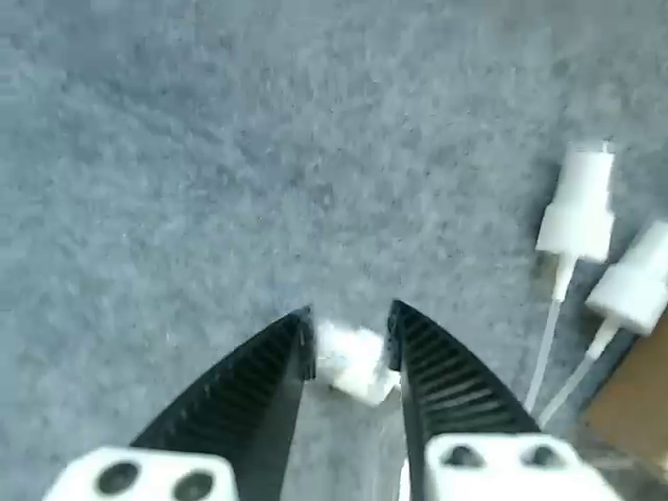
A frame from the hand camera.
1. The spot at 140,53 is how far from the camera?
16.5 cm.
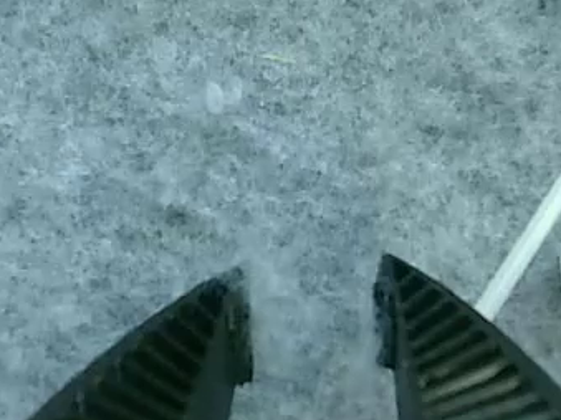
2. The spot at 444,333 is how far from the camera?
11.0 cm.
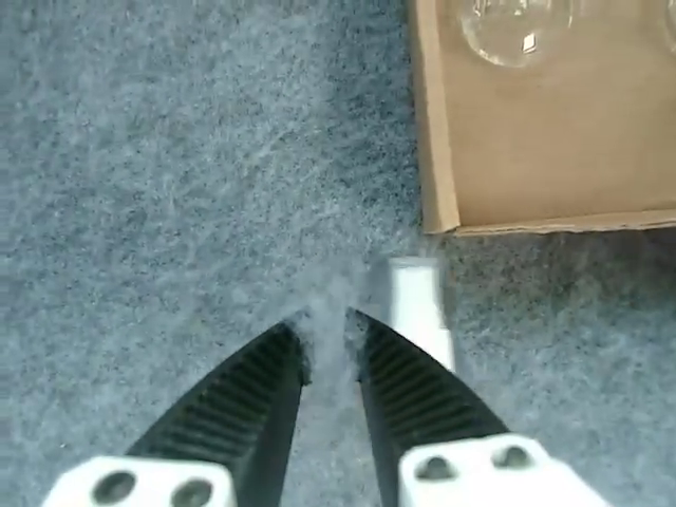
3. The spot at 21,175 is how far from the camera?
18.5 cm.
